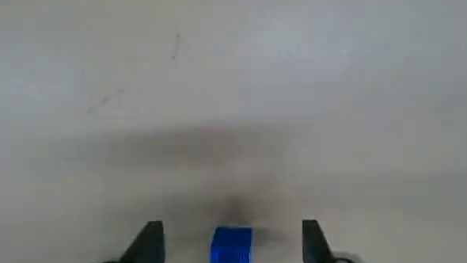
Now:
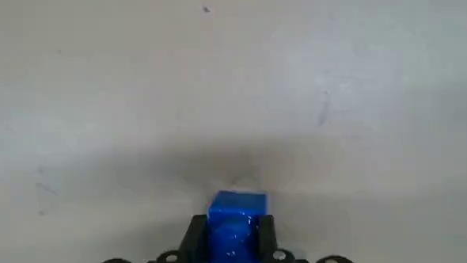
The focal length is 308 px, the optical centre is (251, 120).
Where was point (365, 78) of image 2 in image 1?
[199, 20]
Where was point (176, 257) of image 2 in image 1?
on the gripper
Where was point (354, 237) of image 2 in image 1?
[184, 139]
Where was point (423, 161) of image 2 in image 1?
[237, 86]
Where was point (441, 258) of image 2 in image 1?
[245, 158]
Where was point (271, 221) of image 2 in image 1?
on the gripper
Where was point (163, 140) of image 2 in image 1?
[43, 57]
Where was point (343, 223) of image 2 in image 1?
[176, 129]
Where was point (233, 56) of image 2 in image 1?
out of view
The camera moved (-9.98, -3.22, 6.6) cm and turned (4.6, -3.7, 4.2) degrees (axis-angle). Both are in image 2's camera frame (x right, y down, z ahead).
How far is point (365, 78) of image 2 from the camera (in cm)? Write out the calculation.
In image 1: (199, 20)
Lens distortion: small
With the camera's turn undone = (199, 20) rotated by (-4.6, 3.7, -4.2) degrees = (214, 51)
Parallax in x = 214 - 365 = -151 px
Pixels from centre = 214 - 251 = -37 px
Depth = (focal length * move right - pixels from centre * move ahead) / parallax = (308 * (-9.98) - (-37) * 6.6) / (-151) = (-3073.84 - (-244.2)) / (-151) = -2829.64 / (-151) = 18.7 cm
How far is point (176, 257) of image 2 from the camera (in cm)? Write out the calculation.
In image 1: it moves with the camera, so can't triangulate
Depth by eye ~ 10.8 cm
